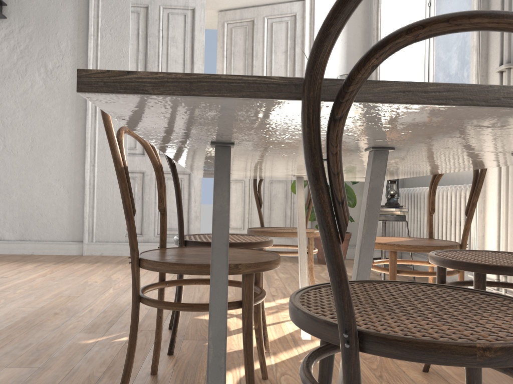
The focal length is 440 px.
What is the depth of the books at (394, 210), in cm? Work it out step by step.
Edge pixels: (380, 209), (408, 210)
Real span: about 22.9 cm
Span in pixels = sqrt((408 - 380)^2 + (210 - 209)^2) = 28 px
Distance from the camera = focal length * real span / span in pixels = 440 * 22.9 / 28 = 359.9 cm
